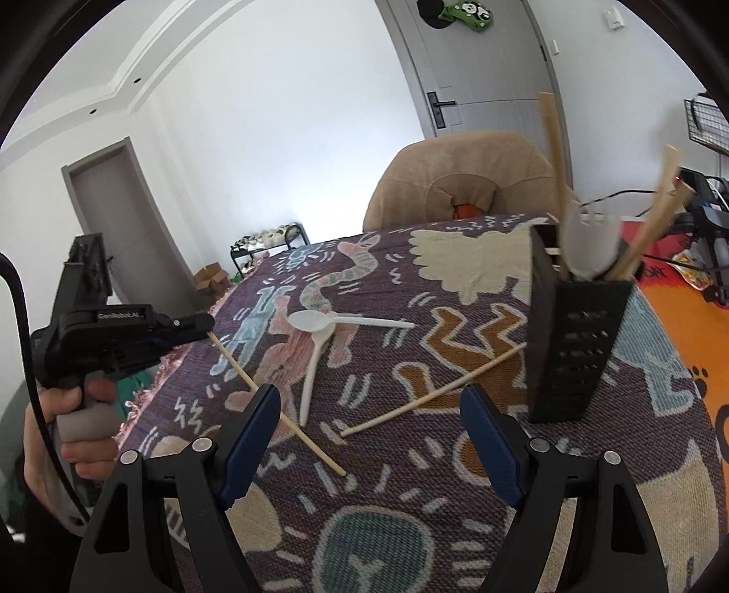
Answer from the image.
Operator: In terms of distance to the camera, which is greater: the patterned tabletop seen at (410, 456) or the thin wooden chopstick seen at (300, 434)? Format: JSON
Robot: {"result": "thin wooden chopstick"}
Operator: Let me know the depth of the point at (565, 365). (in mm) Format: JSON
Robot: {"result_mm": 131}
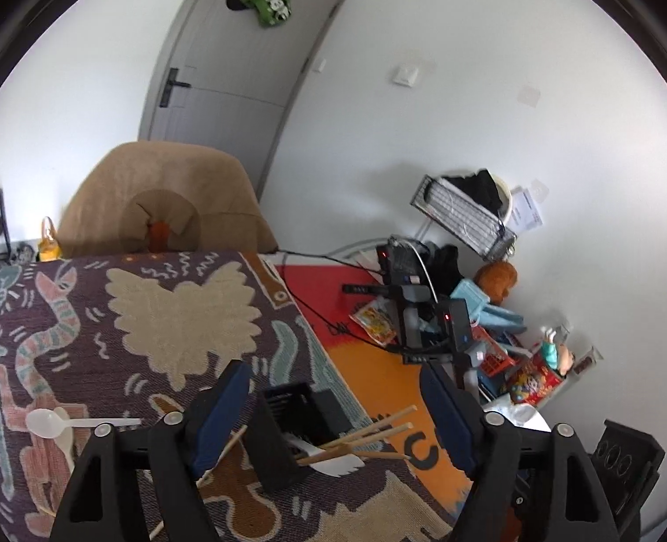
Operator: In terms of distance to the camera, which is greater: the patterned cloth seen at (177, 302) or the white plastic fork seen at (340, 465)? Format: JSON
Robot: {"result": "patterned cloth"}
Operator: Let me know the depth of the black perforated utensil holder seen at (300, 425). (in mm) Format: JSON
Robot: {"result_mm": 222}
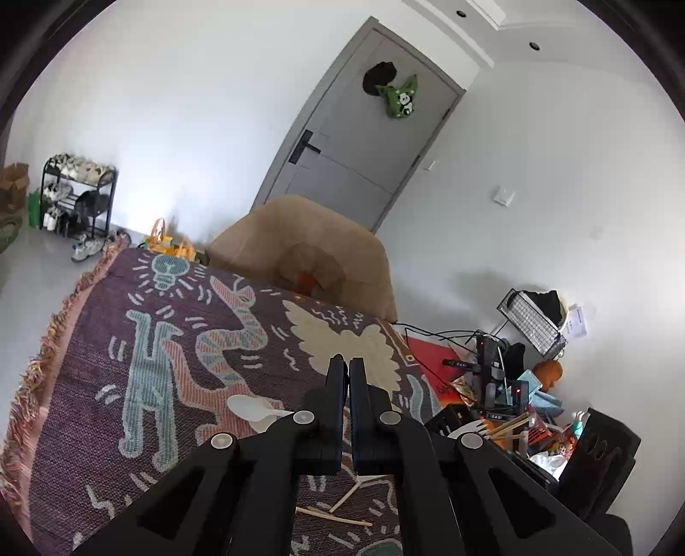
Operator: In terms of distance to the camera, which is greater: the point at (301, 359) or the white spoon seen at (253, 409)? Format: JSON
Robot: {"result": "point at (301, 359)"}
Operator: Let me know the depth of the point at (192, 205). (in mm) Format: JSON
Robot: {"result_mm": 1424}
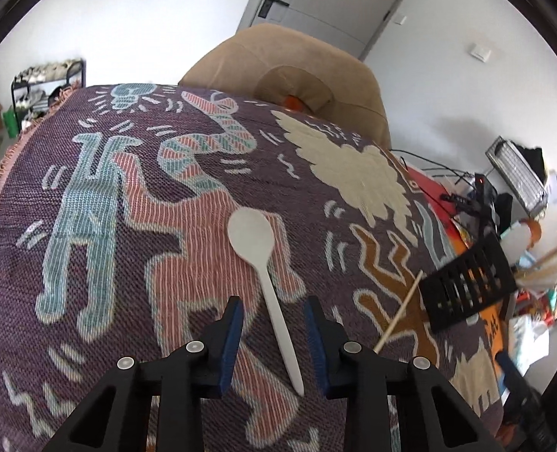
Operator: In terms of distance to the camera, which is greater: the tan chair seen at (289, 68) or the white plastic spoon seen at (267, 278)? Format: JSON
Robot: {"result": "tan chair"}
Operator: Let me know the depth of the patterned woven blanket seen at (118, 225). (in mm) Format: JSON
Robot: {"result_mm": 157}
